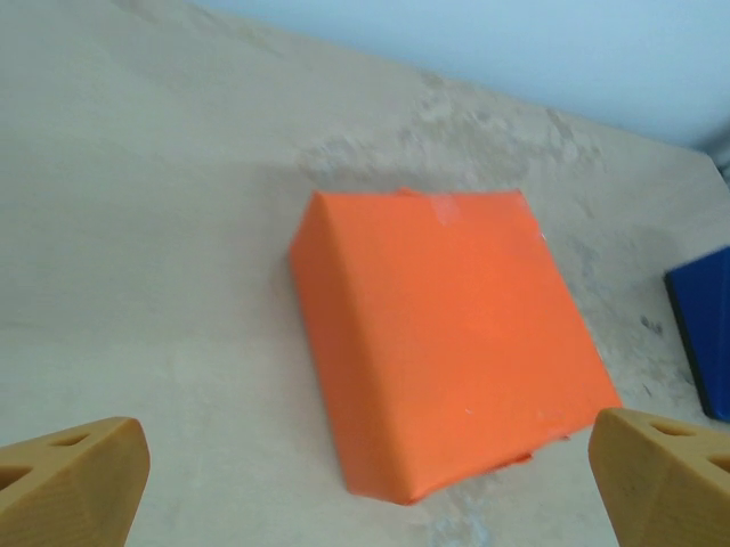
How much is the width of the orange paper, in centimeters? 15.9 cm.
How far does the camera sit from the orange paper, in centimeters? 21.8 cm.
